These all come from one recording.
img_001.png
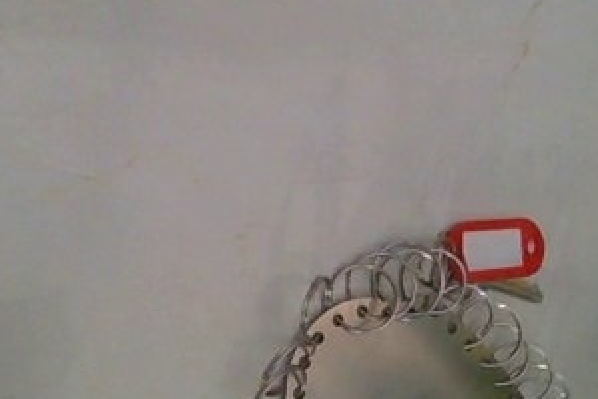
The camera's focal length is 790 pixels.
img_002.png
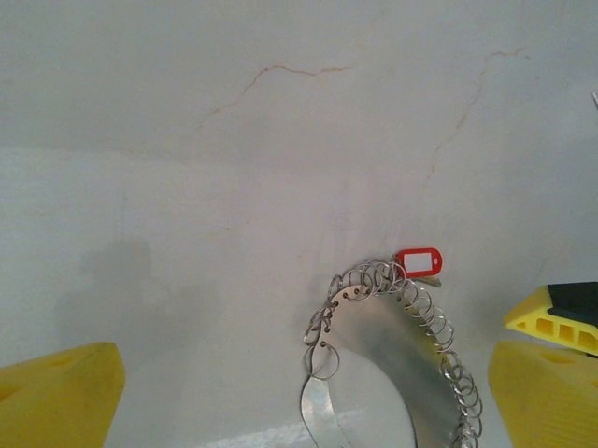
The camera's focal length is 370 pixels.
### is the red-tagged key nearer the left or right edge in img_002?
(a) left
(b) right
(b)

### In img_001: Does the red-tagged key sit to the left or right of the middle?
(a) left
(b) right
(b)

